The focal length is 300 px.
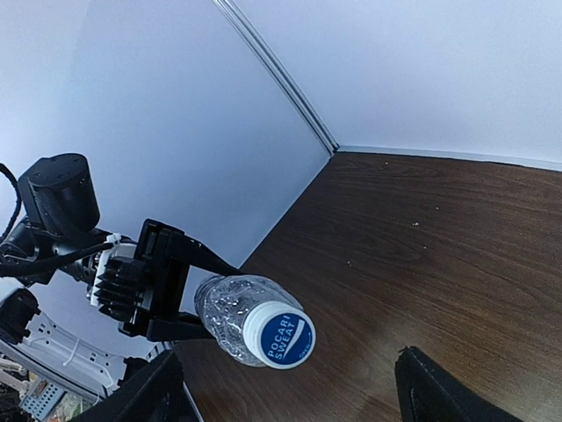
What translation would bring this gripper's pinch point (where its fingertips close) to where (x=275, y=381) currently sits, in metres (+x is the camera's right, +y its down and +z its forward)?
(-0.019, 0.230, 0.346)

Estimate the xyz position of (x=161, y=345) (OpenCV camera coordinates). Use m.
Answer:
(-0.332, 0.364, 0.691)

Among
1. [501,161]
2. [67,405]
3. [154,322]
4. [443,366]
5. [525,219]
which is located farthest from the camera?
[67,405]

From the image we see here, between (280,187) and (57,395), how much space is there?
0.896 meters

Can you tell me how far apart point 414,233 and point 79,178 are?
0.481 m

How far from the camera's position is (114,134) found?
0.565 meters

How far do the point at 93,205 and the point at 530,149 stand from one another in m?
0.628

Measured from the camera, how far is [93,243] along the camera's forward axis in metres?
0.225

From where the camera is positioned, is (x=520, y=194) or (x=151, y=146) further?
(x=151, y=146)

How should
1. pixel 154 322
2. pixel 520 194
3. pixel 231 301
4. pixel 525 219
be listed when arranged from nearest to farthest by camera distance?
pixel 231 301, pixel 154 322, pixel 525 219, pixel 520 194

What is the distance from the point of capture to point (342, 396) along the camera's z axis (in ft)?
1.170

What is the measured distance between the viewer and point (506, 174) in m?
0.422

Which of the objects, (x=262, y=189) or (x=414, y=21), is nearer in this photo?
(x=414, y=21)

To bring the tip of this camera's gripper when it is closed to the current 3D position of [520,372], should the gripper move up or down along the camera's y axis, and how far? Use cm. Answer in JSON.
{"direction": "down", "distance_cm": 13.5}

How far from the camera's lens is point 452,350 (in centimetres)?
31.0

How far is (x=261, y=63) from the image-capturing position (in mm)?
723

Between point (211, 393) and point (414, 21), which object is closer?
point (414, 21)

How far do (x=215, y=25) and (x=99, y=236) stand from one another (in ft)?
2.072

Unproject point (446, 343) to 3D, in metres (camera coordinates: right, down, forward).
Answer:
(0.210, 0.174, 0.322)

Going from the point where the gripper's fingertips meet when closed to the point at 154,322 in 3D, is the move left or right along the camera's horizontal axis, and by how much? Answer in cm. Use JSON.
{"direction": "left", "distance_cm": 10.3}

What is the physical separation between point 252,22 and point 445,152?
21.84 inches

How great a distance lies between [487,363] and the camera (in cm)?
26.9

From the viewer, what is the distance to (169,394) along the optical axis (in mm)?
79

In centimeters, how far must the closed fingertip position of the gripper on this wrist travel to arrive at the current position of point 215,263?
15.4

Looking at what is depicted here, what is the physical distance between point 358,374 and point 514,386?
214mm

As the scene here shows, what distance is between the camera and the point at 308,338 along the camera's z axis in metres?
0.120

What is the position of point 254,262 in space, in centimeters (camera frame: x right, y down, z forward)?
(-7.5, 12.7, 70.2)
